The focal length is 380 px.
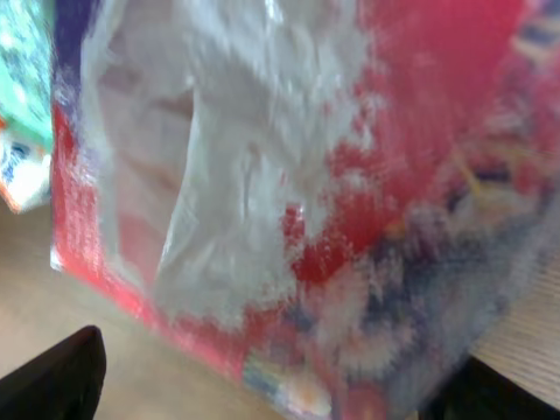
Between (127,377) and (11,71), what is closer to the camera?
(11,71)

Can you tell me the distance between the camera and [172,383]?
0.636 feet

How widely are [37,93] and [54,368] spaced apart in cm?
9.4

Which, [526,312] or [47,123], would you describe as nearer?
[526,312]

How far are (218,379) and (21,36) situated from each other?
0.518 ft

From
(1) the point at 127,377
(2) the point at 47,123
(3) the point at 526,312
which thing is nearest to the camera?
(3) the point at 526,312

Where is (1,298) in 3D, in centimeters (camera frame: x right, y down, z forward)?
(-20.6, 6.5, 26.4)

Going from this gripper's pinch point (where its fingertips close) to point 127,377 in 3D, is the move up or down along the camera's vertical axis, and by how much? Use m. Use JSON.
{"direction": "down", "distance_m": 0.062}

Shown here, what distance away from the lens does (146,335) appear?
0.636ft

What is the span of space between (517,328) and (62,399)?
118 mm

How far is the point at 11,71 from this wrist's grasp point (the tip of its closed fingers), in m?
0.117

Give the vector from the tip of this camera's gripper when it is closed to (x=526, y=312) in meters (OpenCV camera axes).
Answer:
(0.076, -0.006, 0.016)

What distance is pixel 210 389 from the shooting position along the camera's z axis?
0.180 m

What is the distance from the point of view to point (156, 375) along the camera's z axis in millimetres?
198

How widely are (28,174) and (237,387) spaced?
13.7cm

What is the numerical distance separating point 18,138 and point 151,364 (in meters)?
0.130

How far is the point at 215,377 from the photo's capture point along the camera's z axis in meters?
0.177

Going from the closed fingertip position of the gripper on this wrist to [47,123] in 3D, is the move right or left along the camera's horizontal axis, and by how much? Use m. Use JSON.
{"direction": "left", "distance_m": 0.077}

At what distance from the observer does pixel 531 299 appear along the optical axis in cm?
10.9

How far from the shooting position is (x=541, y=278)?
0.350 feet

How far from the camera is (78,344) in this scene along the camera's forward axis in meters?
0.079

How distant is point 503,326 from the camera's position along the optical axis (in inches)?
4.48

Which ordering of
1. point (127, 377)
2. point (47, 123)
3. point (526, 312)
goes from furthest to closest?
point (127, 377) > point (47, 123) > point (526, 312)

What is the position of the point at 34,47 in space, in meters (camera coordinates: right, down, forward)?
(-0.076, -0.050, 0.110)

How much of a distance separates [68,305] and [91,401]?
0.534ft

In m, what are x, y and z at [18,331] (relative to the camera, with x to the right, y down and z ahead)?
(-0.194, 0.091, 0.265)
